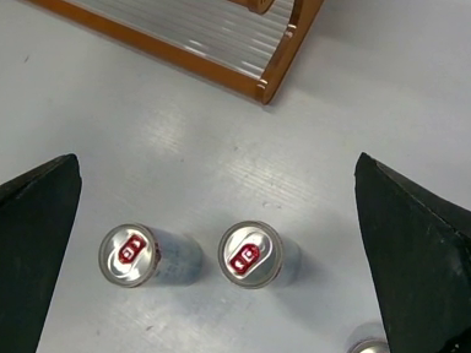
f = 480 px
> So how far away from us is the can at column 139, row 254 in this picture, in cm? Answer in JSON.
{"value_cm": 39.4}
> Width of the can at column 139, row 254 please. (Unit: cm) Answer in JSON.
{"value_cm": 4.6}
